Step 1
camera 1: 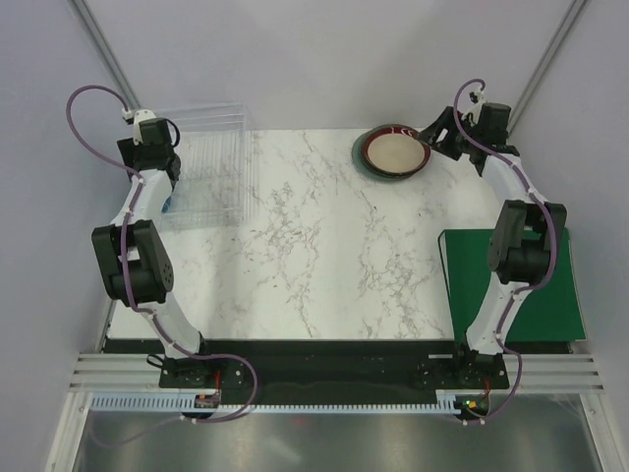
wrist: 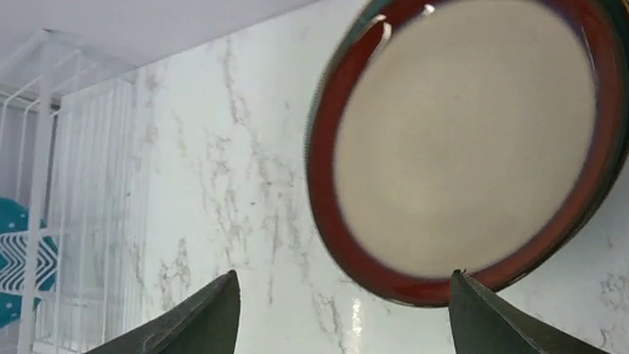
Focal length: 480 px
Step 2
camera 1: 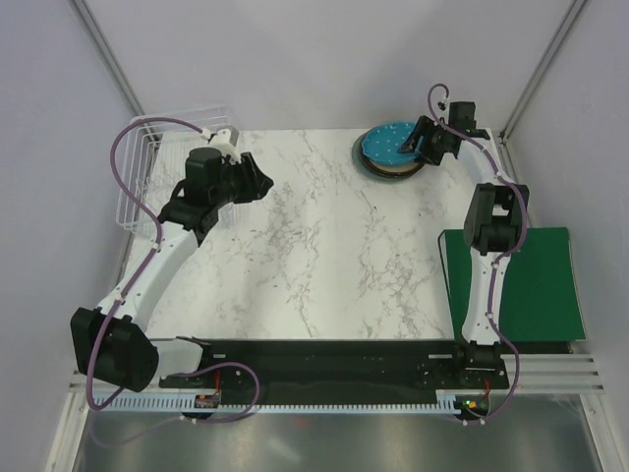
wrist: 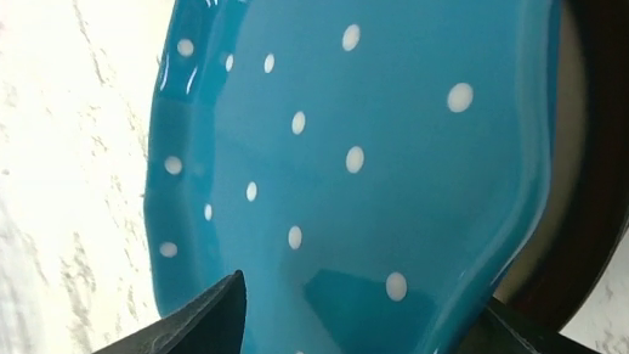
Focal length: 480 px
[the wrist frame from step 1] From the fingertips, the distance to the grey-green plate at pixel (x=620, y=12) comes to 19.1cm.
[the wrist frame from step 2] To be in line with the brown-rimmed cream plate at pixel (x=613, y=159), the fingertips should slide 7.2cm to the right.
